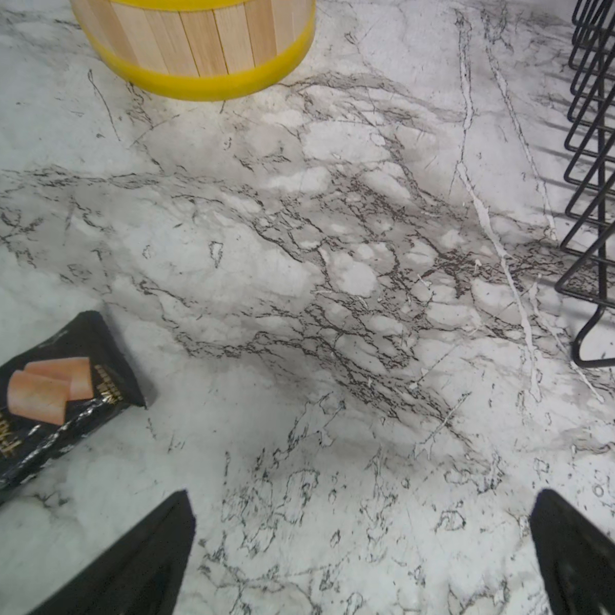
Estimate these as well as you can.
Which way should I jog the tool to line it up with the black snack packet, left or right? left
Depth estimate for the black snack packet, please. 0.142 meters
